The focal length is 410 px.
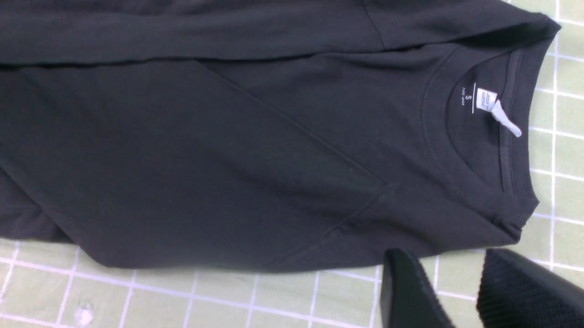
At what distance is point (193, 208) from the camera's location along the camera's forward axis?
0.348 m

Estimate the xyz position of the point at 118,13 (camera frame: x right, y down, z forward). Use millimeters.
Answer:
(-170, -148, 390)

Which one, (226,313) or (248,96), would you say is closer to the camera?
(226,313)

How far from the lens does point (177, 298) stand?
33.1cm

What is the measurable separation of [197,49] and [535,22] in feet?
1.039

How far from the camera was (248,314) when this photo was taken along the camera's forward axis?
330 mm

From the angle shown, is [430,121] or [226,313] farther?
[430,121]

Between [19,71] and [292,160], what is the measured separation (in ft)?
0.842

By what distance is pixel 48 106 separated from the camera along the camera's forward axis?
1.193 feet

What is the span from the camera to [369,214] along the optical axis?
13.96 inches

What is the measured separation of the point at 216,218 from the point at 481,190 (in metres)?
0.229

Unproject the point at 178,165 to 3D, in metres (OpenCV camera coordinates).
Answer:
(-0.105, -0.006, 0.357)

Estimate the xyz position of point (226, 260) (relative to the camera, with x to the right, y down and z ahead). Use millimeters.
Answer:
(-61, 73, 339)

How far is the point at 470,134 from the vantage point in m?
0.377

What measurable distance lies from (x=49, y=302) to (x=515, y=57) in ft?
1.516

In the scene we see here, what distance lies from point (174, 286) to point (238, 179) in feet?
0.330

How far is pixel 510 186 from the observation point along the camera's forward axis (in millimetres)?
364

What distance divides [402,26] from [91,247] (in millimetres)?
341

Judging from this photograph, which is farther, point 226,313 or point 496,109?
point 496,109

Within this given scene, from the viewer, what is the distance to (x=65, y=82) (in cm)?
37.0

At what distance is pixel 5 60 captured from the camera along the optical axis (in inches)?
14.51
